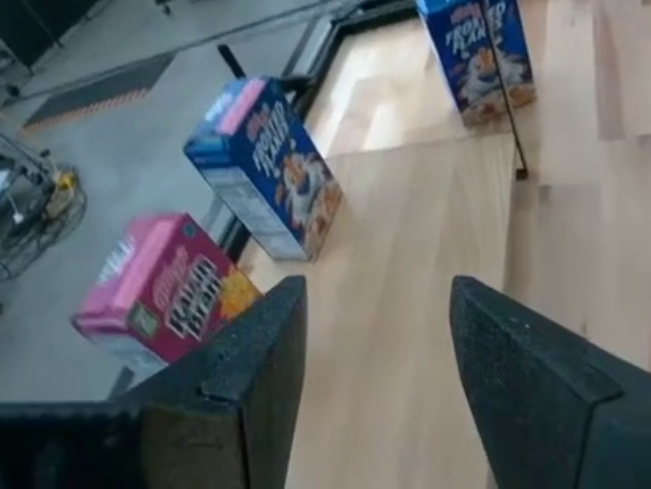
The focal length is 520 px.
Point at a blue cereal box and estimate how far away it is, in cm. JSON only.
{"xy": [253, 154], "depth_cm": 33.7}
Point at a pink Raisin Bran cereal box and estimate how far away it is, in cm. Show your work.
Location: (172, 291)
Opposite edges: (100, 345), (214, 242)
Size in the image = √((214 - 100)² + (345 - 242)²) = 154 px
Actual size ≈ 7.9 cm
Depth = focal length × actual size / size in the image = 520 × 7.9 / 154 = 26.7 cm
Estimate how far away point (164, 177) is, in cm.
257.7
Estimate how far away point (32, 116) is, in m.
4.197
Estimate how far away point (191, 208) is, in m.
2.279
